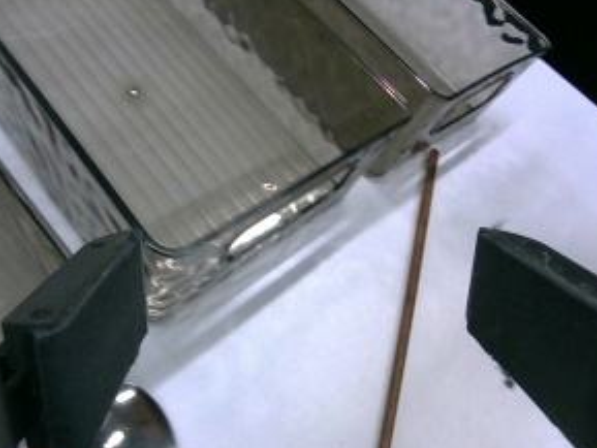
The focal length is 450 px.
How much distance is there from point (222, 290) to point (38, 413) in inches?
6.54

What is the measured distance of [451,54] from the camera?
38.2 centimetres

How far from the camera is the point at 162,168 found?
250 millimetres

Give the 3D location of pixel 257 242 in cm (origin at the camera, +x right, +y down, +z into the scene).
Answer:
(-2.0, 0.9, 21.8)

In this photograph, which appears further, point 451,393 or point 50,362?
point 451,393

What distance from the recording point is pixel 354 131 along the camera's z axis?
10.29 inches

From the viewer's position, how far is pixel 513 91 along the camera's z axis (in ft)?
1.428

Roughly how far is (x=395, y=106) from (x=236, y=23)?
13.6cm

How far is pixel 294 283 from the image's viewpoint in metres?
0.245

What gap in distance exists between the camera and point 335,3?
257mm

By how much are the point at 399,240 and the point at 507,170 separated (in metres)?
0.139

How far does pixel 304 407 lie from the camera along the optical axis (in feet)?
0.700

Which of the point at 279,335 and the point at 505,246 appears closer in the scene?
the point at 505,246

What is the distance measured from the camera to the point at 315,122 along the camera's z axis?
0.927 ft

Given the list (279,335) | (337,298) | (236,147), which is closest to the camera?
(279,335)

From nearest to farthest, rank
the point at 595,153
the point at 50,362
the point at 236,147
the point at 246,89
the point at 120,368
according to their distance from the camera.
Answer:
1. the point at 50,362
2. the point at 120,368
3. the point at 236,147
4. the point at 246,89
5. the point at 595,153

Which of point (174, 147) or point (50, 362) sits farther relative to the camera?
point (174, 147)

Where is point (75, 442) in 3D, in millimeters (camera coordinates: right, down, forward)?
(-34, 34, 67)

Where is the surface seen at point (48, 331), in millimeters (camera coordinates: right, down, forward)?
(-35, 15, 60)

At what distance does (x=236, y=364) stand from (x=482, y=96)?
0.842 ft

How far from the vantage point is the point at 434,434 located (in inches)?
9.04

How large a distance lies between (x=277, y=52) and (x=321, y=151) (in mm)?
68

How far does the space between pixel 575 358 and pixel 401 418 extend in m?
0.173
